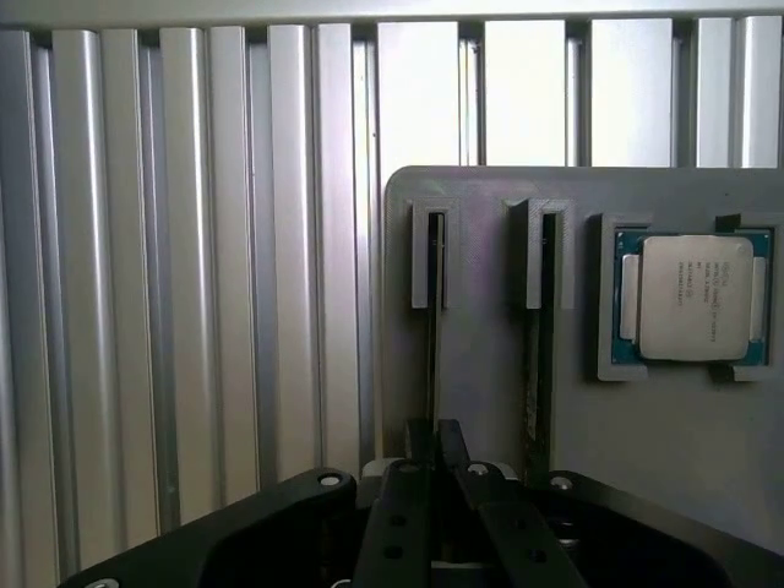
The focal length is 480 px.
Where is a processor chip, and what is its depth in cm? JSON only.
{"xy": [695, 276], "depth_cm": 16.0}
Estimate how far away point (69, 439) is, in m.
0.187
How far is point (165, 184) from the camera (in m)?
0.183
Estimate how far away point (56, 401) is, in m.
0.186
